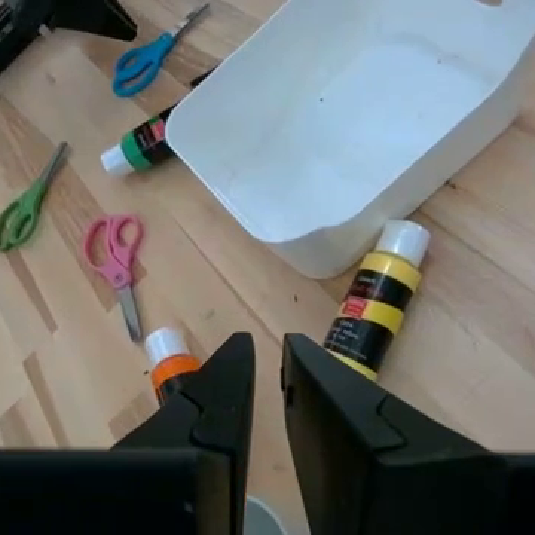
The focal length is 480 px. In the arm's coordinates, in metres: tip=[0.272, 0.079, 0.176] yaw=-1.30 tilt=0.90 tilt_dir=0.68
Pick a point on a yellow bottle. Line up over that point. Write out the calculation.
Yellow bottle: at (375, 303)
Spot straight below the gripper: (399, 437)
Error right in the image ≈ 0.002 m
Error up in the image ≈ 0.067 m
Image right, in the arm's axes = (cos(yaw), sin(yaw)) = (cos(-1.30), sin(-1.30)) = (0.267, -0.964)
Image up, in the arm's axes = (-sin(yaw), cos(yaw)) = (0.964, 0.267)
Move = error right × image right + error up × image up = 0.002 × (0.267, -0.964) + 0.067 × (0.964, 0.267) = (0.065, 0.016) m
Target = tip + move = (0.272, 0.079) + (0.065, 0.016) = (0.337, 0.095) m
Length of the move = √(0.065² + 0.016²) = 0.067 m
Lined up before the move (within 0.02 m)? 0.067 ≥ 0.02, so no
